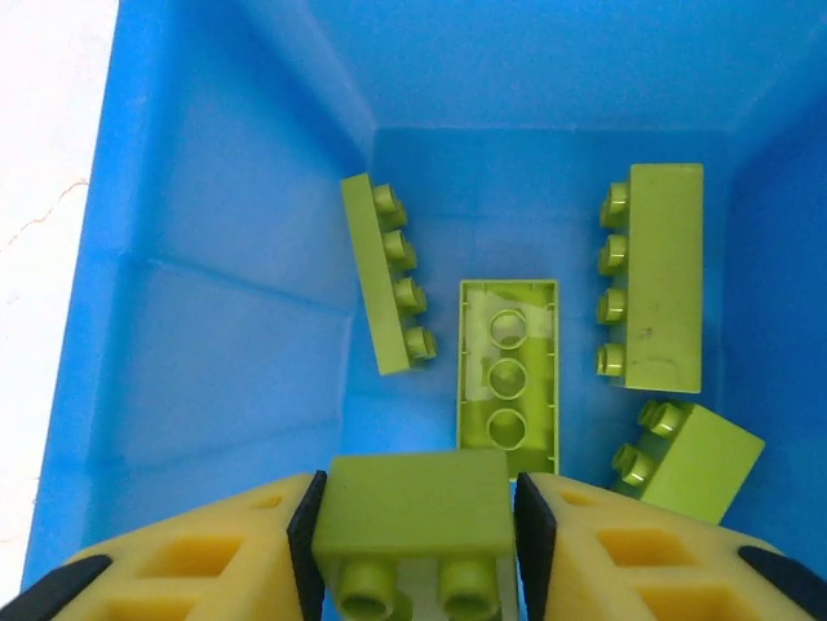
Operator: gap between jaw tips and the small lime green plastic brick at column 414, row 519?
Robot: 15 millimetres
